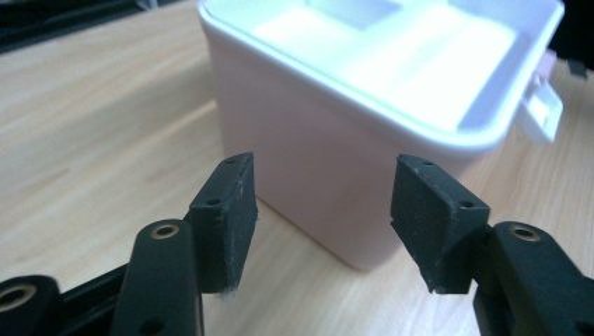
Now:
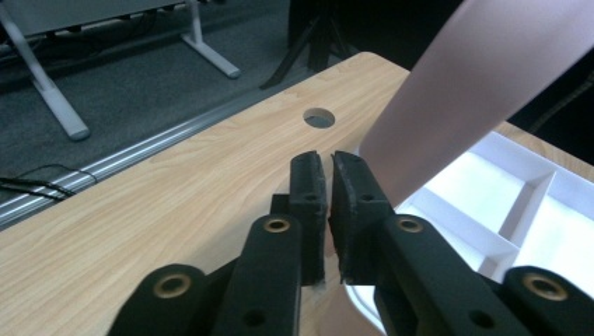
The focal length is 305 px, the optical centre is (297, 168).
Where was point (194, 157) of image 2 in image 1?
[108, 39]
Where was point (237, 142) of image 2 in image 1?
[158, 28]
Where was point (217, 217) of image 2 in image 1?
[129, 83]
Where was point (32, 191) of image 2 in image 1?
out of view
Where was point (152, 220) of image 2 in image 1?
[53, 86]
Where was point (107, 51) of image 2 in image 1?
[53, 18]
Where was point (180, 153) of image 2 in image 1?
[93, 36]
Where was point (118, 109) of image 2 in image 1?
hidden
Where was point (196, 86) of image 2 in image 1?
hidden
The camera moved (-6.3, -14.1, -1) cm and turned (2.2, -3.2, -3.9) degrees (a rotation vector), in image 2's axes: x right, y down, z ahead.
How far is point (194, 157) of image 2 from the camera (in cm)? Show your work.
Same point in image 1: (108, 39)
Lens distortion: small
Without the rotation = (108, 39) rotated by (-2.2, 3.2, 3.9) degrees = (142, 45)
Disparity in y = 45 - 157 = -112 px
Pixels from centre = 45 - 168 = -123 px
Depth = (focal length · move down - pixels from centre · move ahead) / disparity = (305 · (-14.1) - (-123) · (-1)) / (-112) = (-4300.5 - 123) / (-112) = -4423.5 / (-112) = 39.5 cm
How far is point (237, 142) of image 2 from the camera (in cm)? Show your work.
Same point in image 1: (158, 28)
Lens distortion: small
Without the rotation = (158, 28) rotated by (-2.2, 3.2, 3.9) degrees = (189, 37)
Disparity in y = 37 - 142 = -105 px
Pixels from centre = 37 - 168 = -131 px
Depth = (focal length · move down - pixels from centre · move ahead) / disparity = (305 · (-14.1) - (-131) · (-1)) / (-105) = (-4300.5 - 131) / (-105) = -4431.5 / (-105) = 42.2 cm
